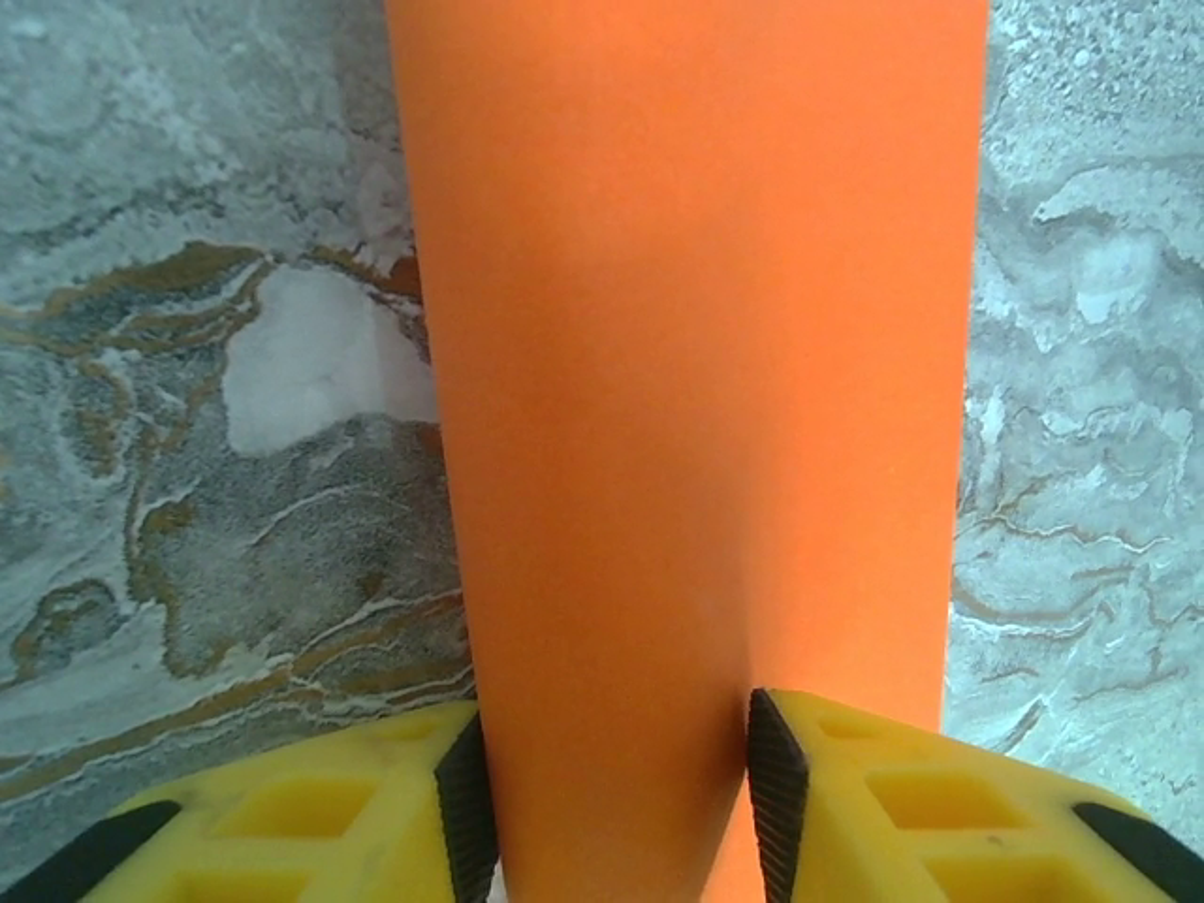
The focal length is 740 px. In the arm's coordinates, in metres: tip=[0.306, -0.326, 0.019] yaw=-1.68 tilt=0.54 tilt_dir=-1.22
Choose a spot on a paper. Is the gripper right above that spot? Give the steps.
Paper: pixel (697, 377)
Spot straight below the gripper: (621, 730)
Gap right in the picture ≈ 0.005 m
Gap up in the picture ≈ 0.045 m
Picture right, in the arm's axes = (cos(yaw), sin(yaw)) = (cos(-1.68), sin(-1.68)) = (-0.109, -0.994)
Picture up, in the arm's axes = (-sin(yaw), cos(yaw)) = (0.994, -0.109)
Move = gap right × picture right + gap up × picture up = 0.005 × (-0.109, -0.994) + 0.045 × (0.994, -0.109) = (0.044, -0.010) m
New position = tip + move = (0.306, -0.326) + (0.044, -0.010) = (0.350, -0.336) m
Distance to move = √(0.044² + (-0.010)²) = 0.045 m
Lined up (within 0.02 m)? 0.045 ≥ 0.02, so no
